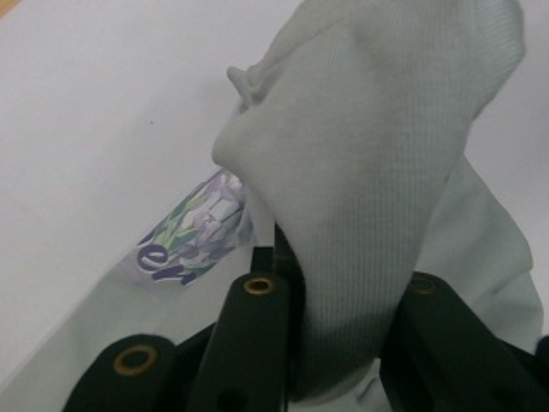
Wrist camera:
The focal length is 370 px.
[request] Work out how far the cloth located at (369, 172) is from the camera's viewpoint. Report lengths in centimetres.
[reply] 6.8 centimetres
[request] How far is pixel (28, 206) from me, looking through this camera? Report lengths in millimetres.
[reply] 248 millimetres
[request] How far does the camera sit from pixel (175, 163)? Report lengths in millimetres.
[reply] 250 millimetres
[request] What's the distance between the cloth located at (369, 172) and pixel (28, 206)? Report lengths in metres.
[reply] 0.256 metres
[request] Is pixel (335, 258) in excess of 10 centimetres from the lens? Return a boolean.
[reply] False
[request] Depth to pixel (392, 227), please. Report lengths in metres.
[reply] 0.068 metres
